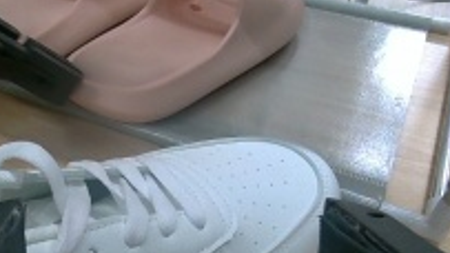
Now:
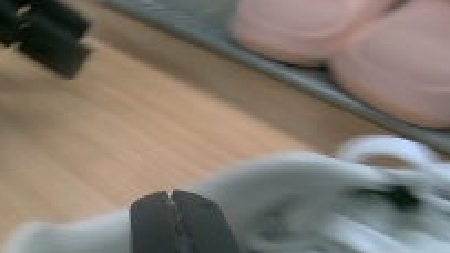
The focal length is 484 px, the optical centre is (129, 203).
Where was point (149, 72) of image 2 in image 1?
out of view
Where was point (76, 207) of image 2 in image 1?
out of view
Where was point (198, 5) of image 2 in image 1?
out of view
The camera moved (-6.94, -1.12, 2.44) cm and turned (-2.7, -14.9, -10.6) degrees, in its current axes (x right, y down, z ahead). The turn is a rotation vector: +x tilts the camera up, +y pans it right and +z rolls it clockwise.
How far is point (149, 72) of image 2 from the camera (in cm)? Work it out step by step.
Same point in image 1: out of view, so can't triangulate
Estimated depth: about 35.1 cm
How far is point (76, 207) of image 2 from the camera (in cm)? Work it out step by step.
Same point in image 1: out of view, so can't triangulate
Estimated depth: about 27.0 cm
